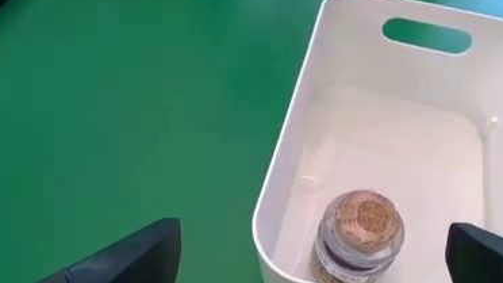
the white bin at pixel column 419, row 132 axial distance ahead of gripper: 8.2 inches
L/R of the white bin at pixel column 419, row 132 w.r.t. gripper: right
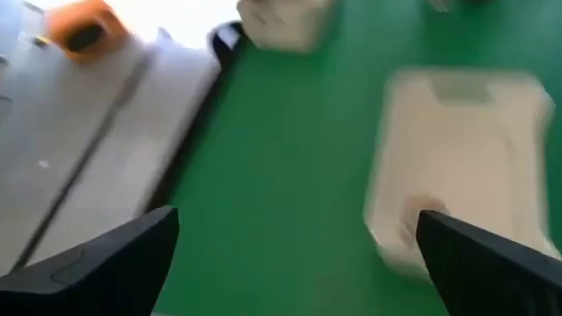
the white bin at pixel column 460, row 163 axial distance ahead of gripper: 10.1 inches
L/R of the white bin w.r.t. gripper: right
